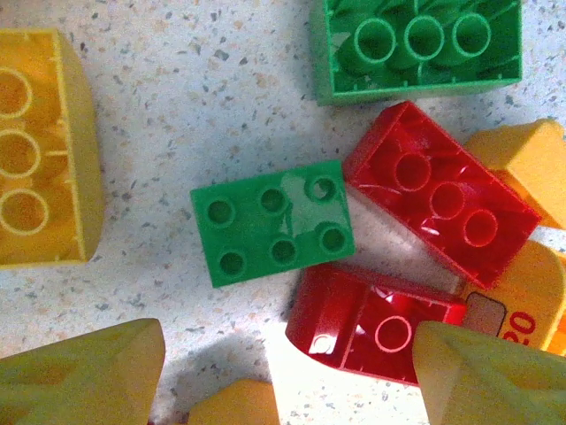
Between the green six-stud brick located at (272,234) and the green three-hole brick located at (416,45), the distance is 8 centimeters.
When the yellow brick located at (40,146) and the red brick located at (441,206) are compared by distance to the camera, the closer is the yellow brick.
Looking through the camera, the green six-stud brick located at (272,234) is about 11 centimeters away.
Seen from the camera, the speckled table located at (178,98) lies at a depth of 12 centimeters.
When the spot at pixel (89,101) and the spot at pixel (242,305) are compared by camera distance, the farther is the spot at pixel (242,305).
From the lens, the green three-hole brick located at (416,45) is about 11 centimeters away.
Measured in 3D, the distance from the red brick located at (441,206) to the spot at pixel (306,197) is 5 centimeters.
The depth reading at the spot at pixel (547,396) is 6 centimeters.
